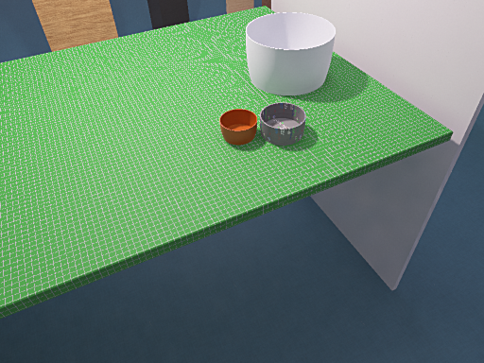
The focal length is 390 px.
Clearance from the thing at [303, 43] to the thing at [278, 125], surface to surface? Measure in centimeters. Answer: 11 centimetres
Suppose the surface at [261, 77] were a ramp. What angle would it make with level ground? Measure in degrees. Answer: 83°
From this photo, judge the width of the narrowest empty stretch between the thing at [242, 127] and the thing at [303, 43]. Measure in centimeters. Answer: 16 centimetres
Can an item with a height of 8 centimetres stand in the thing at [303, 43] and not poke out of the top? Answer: yes
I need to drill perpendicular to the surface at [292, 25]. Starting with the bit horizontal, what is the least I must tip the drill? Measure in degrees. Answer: 1°
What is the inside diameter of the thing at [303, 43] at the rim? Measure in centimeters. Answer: 25 centimetres
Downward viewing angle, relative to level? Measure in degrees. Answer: 44°
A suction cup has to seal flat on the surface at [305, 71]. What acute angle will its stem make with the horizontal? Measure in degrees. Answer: 3°
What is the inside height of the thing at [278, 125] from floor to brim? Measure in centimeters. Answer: 4 centimetres
